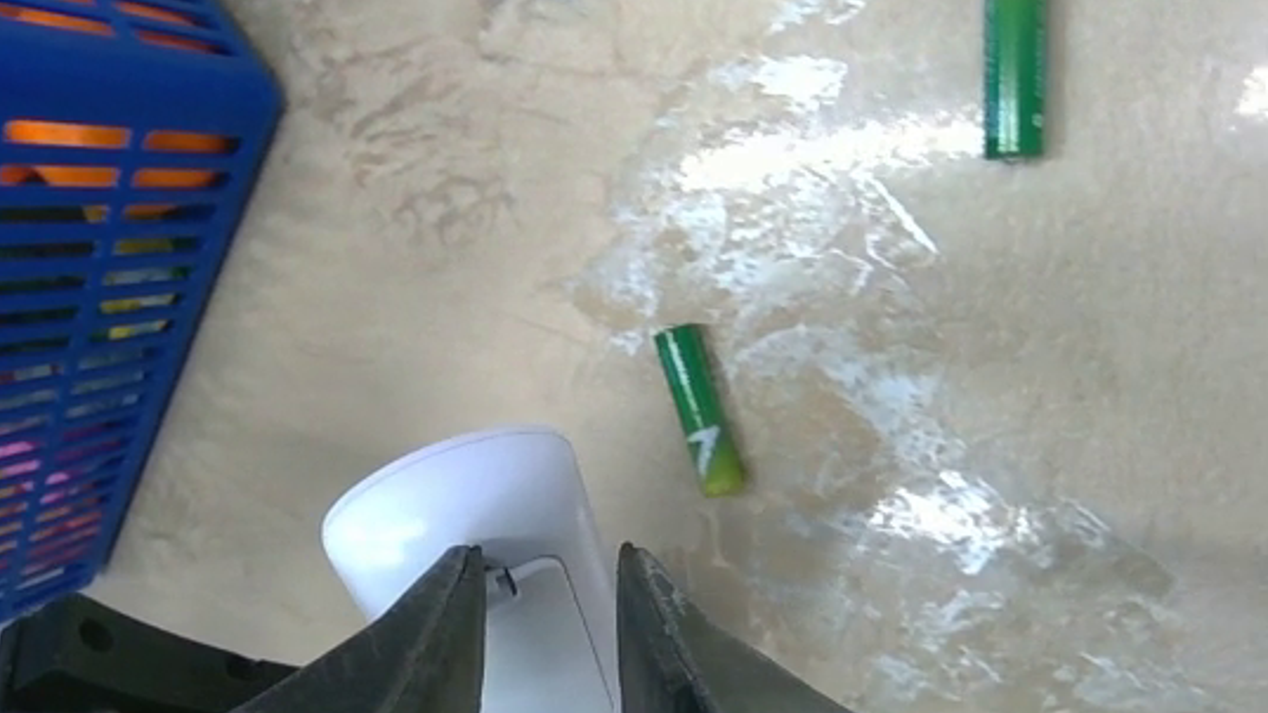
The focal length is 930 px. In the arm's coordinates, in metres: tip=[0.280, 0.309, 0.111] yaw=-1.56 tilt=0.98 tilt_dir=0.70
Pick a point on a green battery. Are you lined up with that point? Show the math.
Green battery: pixel (681, 345)
Spot straight below the gripper: (586, 554)
Gap right in the picture ≈ -0.035 m (measured parallel to the ground, though from here the point appears right of the landing spot)
Gap up in the picture ≈ 0.029 m
Picture right, in the arm's axes = (cos(yaw), sin(yaw)) = (cos(-1.56), sin(-1.56)) = (0.011, -1.000)
Picture up, in the arm's axes = (-sin(yaw), cos(yaw)) = (1.000, 0.011)
Move = gap right × picture right + gap up × picture up = -0.035 × (0.011, -1.000) + 0.029 × (1.000, 0.011) = (0.029, 0.035) m
New position = tip + move = (0.280, 0.309) + (0.029, 0.035) = (0.309, 0.344) m
Length of the move = √(0.029² + 0.035²) = 0.045 m
Lined up (within 0.02 m)? 0.045 ≥ 0.02, so no
